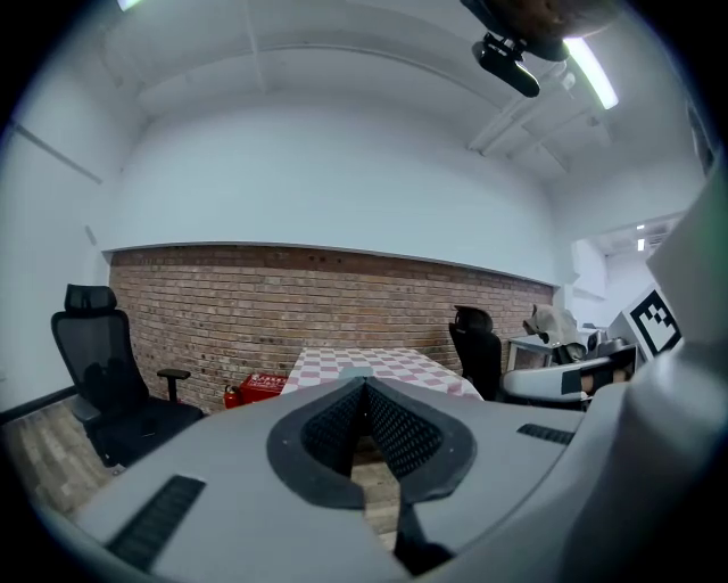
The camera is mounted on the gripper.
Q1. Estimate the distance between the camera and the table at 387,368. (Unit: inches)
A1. 33.5 inches

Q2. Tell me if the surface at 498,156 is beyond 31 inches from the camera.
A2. yep

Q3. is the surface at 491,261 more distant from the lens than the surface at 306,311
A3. yep

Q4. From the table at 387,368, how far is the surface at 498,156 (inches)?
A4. 106.6 inches

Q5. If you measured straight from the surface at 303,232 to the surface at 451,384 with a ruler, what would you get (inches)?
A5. 45.3 inches

